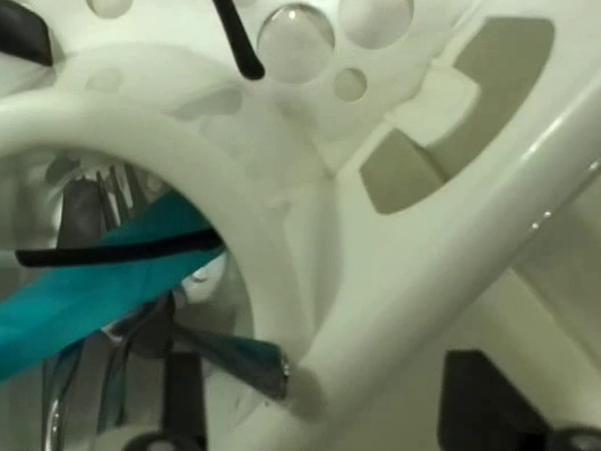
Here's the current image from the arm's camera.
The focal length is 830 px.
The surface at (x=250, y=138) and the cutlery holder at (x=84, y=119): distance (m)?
0.062
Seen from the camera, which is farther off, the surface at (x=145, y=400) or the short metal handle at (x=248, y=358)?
surface at (x=145, y=400)
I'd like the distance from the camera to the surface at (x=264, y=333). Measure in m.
0.199
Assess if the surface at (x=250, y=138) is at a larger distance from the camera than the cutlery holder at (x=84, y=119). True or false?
true
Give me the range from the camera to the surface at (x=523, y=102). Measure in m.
0.201
